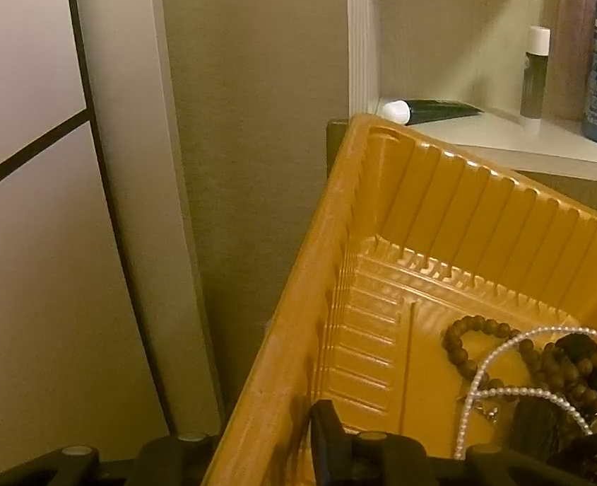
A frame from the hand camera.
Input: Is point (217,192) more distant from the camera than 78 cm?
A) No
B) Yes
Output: A) No
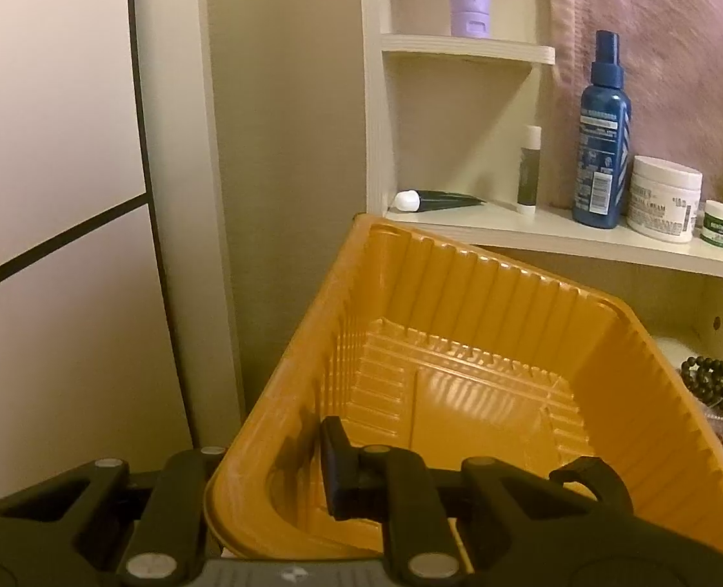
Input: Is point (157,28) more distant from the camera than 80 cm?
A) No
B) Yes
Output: A) No
